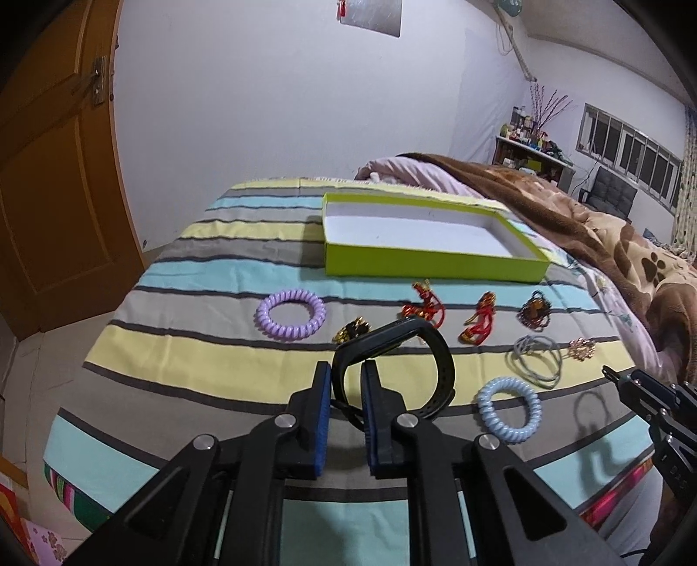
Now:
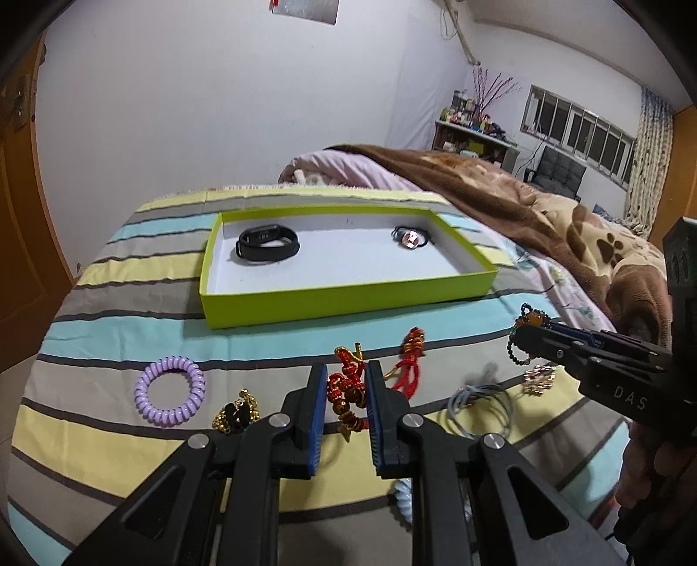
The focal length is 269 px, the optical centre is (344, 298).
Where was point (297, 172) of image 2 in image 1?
[373, 174]
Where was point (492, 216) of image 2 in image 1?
[547, 229]
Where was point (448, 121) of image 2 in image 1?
[507, 137]
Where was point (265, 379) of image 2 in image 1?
[376, 313]
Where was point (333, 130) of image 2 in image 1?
[402, 139]
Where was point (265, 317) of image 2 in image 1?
[375, 269]
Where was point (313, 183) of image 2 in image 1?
[392, 183]
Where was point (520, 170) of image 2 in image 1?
[575, 190]
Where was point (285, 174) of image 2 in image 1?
[361, 176]
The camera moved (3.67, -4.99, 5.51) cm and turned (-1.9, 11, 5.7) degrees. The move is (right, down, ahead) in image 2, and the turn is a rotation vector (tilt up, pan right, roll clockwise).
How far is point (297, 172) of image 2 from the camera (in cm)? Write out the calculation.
In image 1: (373, 174)
Lens distortion: too large to triangulate
Estimated depth ≈ 68.9 cm
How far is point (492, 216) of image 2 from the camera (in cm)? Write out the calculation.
In image 1: (547, 229)
Lens distortion: too large to triangulate
Estimated depth ≈ 62.7 cm
